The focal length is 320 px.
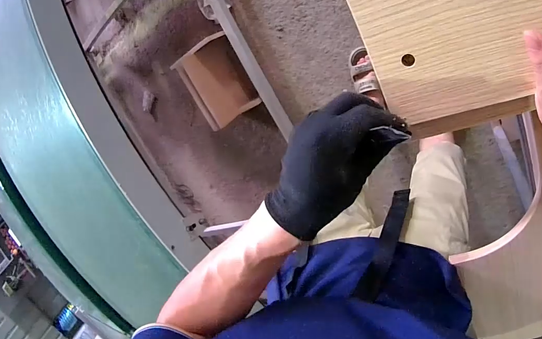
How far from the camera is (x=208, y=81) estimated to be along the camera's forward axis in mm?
1162

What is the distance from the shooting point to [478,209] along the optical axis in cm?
115.8

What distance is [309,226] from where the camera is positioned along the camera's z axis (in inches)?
10.84

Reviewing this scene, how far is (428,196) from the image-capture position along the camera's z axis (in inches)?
21.71

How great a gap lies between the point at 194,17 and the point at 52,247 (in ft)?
4.226

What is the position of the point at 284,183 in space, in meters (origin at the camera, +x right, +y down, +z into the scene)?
(0.012, 0.012, 0.284)

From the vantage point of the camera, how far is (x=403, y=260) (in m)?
0.445

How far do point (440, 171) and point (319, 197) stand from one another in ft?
1.515

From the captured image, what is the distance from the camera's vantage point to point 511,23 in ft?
0.597

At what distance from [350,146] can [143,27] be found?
1.494m

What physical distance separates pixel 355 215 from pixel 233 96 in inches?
31.03

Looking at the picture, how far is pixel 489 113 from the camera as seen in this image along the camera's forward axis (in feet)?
0.815

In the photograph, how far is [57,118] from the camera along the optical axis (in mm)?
571

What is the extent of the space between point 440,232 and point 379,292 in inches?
6.75

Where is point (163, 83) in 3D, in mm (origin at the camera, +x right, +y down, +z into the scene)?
(-561, -414, 1527)

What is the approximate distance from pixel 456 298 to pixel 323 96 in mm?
963

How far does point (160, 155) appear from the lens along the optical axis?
1.841 meters

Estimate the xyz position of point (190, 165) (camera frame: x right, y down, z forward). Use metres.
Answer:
(-0.455, -0.015, 1.763)
